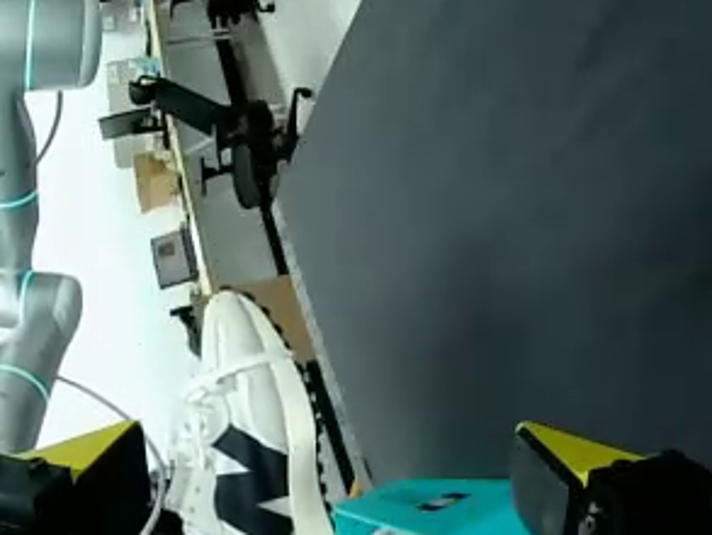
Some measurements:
distance camera to pixel (x=577, y=344)	464 millimeters
pixel (x=363, y=203)/the sneaker seen at (x=251, y=472) farther from lens	pixel (x=363, y=203)
pixel (x=465, y=429)–the sneaker seen at (x=251, y=472) distance	400 millimeters
pixel (x=130, y=254) depth from viewpoint	3307 millimeters
camera depth of pixel (x=329, y=280)	1028 millimeters
